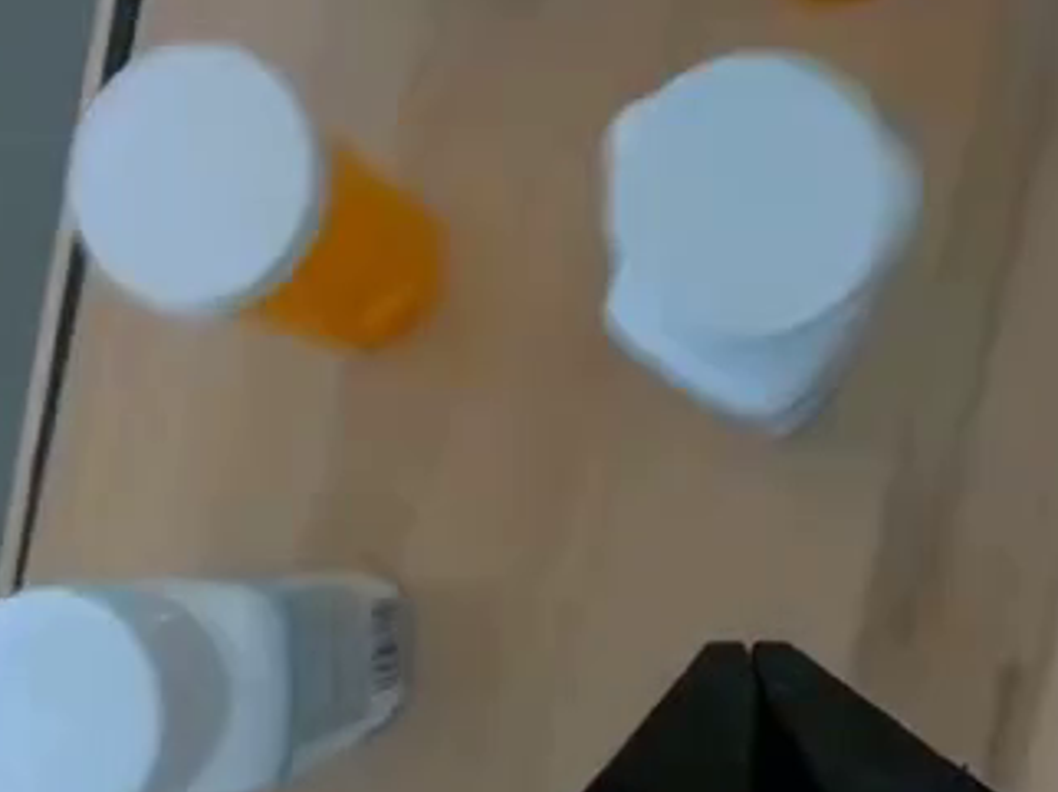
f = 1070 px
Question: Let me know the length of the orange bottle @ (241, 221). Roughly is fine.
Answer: around 0.07 m

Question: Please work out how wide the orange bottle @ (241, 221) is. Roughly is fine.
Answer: around 0.04 m

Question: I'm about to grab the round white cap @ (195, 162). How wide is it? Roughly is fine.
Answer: around 0.04 m

